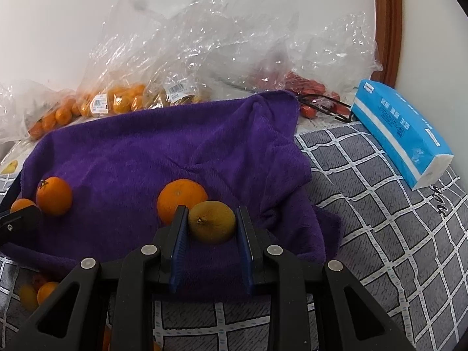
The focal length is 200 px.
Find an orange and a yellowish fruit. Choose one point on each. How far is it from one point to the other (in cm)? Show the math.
Orange: at (180, 198), depth ~ 14.2 cm
Yellowish fruit: at (212, 222), depth ~ 9.7 cm
Difference in the image plane ~ 2.3 cm
Depth difference = 14.2 - 9.7 = 4.5 cm
Straight-line distance = sqrt(difference in the image plane**2 + depth difference**2) = sqrt(2.3**2 + 4.5**2) = 5.1 cm
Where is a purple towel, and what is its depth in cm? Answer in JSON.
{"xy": [149, 147], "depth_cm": 23.2}
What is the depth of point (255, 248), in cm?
7.6
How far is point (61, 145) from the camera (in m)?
0.248
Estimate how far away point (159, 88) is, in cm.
29.9
